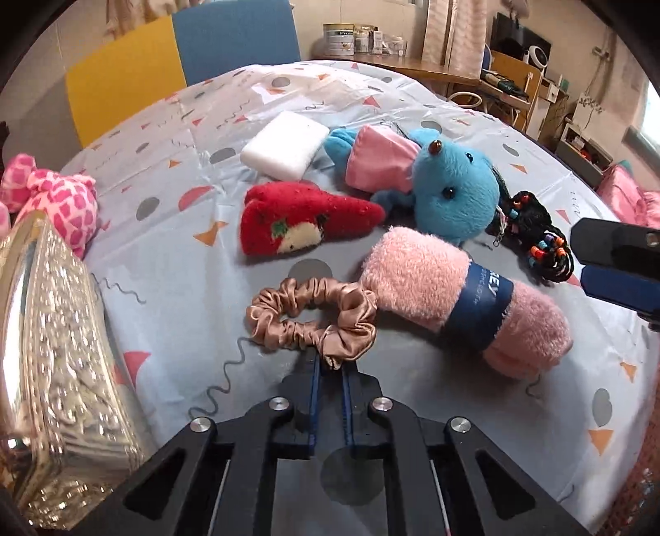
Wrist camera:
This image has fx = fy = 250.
If the image were flipped horizontally, which would be further left, the black beaded braid or the red plush?
=> the black beaded braid
Measuring how far the white block at (285, 144) is from the black beaded braid, with the tape's end hooked on the white block at (285, 144), which way does the tape run across the photo: right or left?
=> right
If a card slides sideways across the lens and the blue plush toy is still visible after the tan satin scrunchie is hidden, which side did the card come from, left or right?
=> left
If each half of the frame held a separate inventory, which half's inventory, left or right, would be missing the blue plush toy?
=> left
